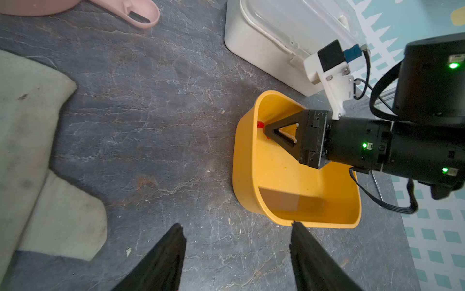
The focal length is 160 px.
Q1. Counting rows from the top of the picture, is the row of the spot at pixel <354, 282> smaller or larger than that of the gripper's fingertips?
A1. The row number is larger for the spot at pixel <354, 282>.

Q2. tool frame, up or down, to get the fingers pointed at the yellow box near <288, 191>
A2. Go down.

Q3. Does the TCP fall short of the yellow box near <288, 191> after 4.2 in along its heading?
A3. Yes

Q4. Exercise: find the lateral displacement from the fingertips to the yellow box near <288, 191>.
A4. Should be 93 mm right.

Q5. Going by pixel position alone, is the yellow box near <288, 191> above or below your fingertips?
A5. In the image, the yellow box near <288, 191> is above the fingertips.

